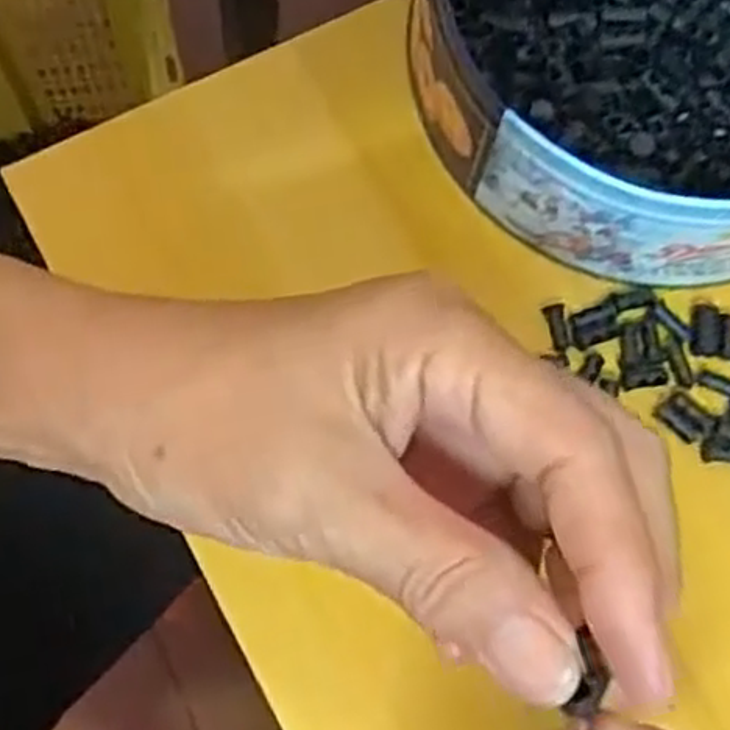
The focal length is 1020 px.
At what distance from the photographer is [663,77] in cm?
36.9

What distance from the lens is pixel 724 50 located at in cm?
37.6

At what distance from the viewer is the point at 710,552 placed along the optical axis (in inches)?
13.73

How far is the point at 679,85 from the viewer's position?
37.0 centimetres

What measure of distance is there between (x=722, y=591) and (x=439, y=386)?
194 mm

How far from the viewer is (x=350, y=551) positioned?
20.0 cm

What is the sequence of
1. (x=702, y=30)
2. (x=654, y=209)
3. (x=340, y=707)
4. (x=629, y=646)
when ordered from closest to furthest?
(x=629, y=646)
(x=654, y=209)
(x=340, y=707)
(x=702, y=30)

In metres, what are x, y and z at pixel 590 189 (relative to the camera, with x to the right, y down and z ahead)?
(0.070, -0.054, 0.311)

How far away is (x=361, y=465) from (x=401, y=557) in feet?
0.06

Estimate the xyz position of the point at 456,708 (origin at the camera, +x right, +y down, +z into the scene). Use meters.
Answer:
(0.030, 0.112, 0.340)

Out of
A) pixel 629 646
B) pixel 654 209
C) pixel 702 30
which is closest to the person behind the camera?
pixel 629 646

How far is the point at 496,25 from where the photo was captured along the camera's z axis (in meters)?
0.35

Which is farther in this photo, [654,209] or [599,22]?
[599,22]

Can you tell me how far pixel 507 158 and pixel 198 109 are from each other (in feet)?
0.40

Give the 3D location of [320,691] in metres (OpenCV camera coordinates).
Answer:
(-0.014, 0.107, 0.342)

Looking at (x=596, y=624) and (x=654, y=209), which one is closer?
(x=596, y=624)

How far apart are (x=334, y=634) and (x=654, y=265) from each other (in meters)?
0.17

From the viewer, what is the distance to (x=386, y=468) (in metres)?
0.20

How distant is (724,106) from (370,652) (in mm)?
232

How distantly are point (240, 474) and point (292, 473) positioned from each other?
0.035 feet

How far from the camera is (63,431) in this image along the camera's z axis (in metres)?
0.22

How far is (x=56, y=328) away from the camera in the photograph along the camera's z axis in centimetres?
23.4

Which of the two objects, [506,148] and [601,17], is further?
[601,17]
